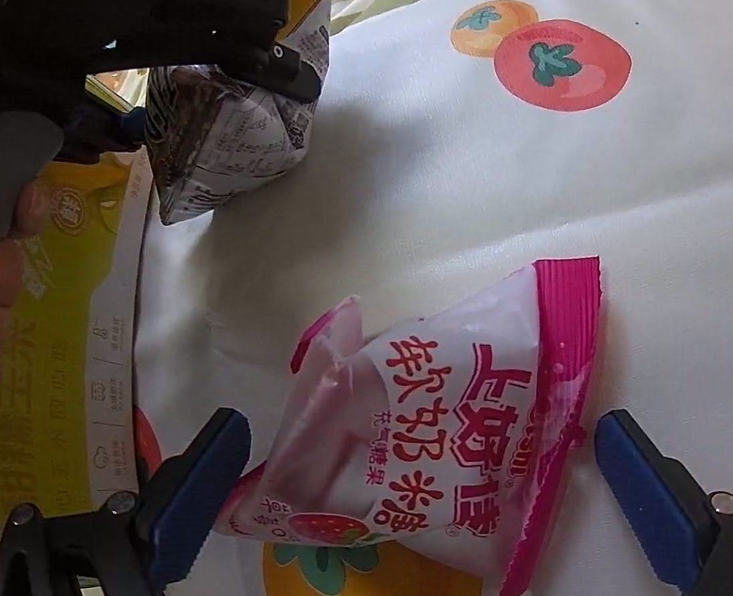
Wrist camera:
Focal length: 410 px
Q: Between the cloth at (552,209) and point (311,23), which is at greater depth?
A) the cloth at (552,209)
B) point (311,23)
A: B) point (311,23)
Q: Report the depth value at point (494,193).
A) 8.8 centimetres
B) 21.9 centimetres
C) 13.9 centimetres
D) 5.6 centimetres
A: C) 13.9 centimetres
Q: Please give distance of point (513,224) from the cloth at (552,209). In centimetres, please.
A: 1.5 centimetres.
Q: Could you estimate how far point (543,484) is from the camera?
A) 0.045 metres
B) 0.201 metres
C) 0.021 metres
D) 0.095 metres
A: D) 0.095 metres
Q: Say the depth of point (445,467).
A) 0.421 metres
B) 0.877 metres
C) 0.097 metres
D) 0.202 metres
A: C) 0.097 metres
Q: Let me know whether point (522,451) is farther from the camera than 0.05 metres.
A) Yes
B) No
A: A) Yes
